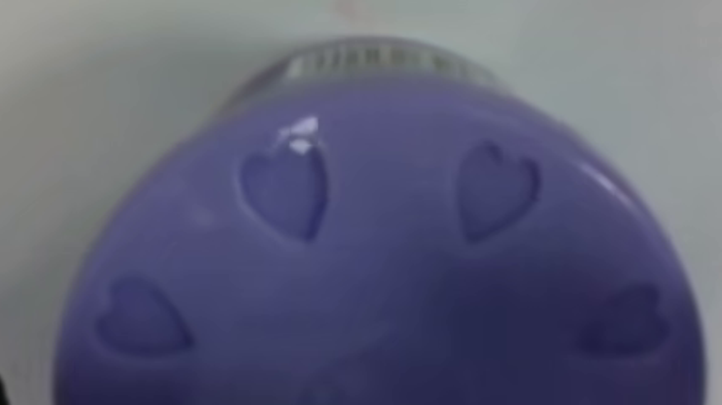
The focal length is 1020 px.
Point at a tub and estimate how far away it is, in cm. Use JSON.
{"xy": [382, 303], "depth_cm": 11.2}
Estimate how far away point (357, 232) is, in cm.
11.0
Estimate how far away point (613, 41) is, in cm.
16.3
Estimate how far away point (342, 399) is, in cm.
11.5
